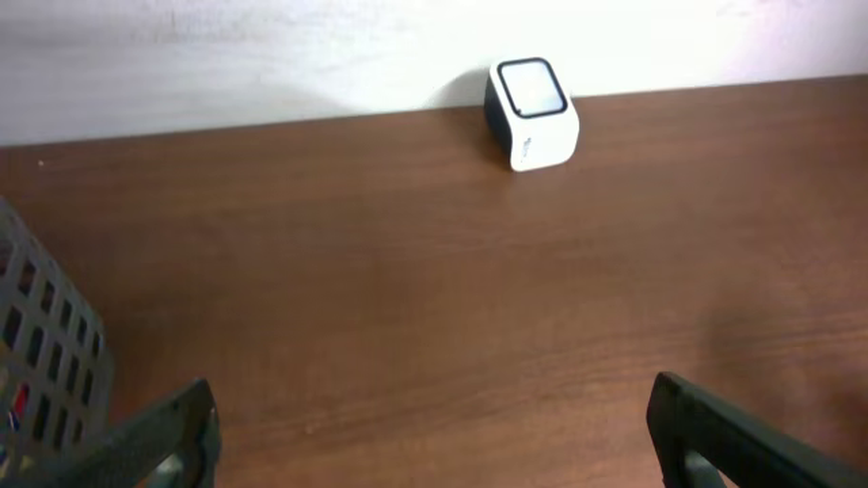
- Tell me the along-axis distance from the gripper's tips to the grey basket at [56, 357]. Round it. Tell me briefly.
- About 15 cm along the axis.
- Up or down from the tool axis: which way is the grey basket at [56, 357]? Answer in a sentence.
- It's down in the gripper's frame.
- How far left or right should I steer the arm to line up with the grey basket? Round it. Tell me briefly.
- Probably 25 cm to the left.
